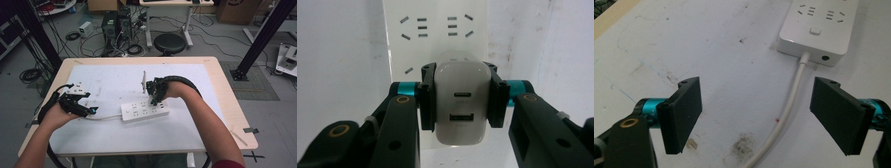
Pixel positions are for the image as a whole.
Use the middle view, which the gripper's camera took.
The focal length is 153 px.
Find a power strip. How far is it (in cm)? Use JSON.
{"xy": [398, 45], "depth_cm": 12.6}
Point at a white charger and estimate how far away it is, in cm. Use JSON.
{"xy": [460, 105], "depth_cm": 9.4}
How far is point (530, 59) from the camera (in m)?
0.167
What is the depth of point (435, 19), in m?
0.125
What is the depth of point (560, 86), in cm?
17.6
